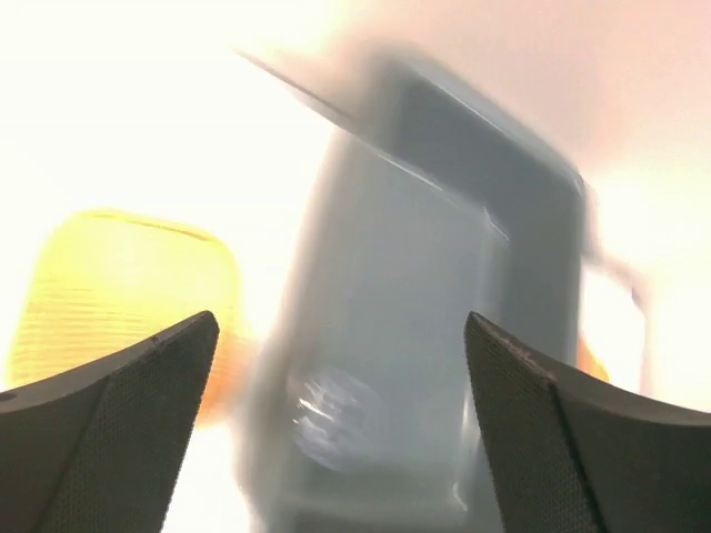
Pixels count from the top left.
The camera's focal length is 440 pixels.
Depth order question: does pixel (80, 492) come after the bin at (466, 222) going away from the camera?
nope
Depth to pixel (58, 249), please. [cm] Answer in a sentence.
Pixel (58, 249) has a depth from the camera of 37.6 centimetres.
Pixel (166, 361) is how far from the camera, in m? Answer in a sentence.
The depth of pixel (166, 361) is 0.110 metres.
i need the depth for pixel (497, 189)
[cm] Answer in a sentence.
Pixel (497, 189) lies at roughly 62.3 centimetres from the camera.
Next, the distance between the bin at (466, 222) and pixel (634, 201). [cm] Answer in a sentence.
The distance separating the bin at (466, 222) and pixel (634, 201) is roughly 24.1 centimetres.
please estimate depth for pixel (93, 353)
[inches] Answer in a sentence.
Pixel (93, 353) sits 15.2 inches from the camera.
